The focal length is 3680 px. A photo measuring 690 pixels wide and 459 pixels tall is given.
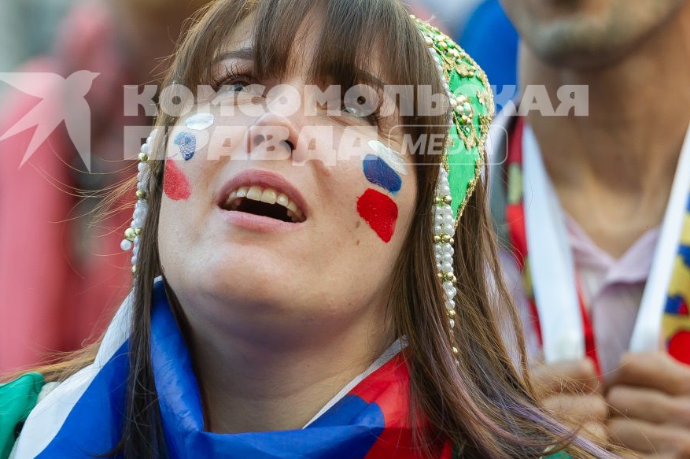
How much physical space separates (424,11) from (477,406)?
6.92 feet

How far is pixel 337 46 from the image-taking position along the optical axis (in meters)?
5.31

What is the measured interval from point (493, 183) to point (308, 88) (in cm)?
135

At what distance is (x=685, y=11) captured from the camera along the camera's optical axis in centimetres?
655

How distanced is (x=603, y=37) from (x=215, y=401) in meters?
1.22

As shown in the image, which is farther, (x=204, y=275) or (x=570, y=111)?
(x=570, y=111)

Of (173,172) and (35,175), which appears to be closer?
(173,172)

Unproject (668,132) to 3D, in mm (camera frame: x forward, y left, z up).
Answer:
(6515, -571, 171)

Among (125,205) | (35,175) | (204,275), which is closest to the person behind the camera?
(204,275)

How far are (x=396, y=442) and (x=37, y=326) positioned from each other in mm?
4112

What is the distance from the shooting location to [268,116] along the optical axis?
16.9 ft

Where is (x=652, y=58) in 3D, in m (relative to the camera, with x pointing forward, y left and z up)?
(6.47, -0.54, 0.30)

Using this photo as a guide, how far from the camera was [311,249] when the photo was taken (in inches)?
201

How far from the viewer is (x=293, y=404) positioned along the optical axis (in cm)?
531

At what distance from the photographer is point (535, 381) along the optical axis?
18.7 ft

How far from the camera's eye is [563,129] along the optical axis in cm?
653

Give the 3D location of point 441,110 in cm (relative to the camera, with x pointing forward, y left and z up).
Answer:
(545, -14, 18)

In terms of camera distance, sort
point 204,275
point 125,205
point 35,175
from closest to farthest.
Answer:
1. point 204,275
2. point 125,205
3. point 35,175

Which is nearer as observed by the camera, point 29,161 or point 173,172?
point 173,172

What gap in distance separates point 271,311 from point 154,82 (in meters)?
3.78

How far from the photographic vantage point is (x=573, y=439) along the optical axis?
5.37m

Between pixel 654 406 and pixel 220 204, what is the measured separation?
2.83 feet

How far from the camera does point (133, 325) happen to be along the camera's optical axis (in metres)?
5.52
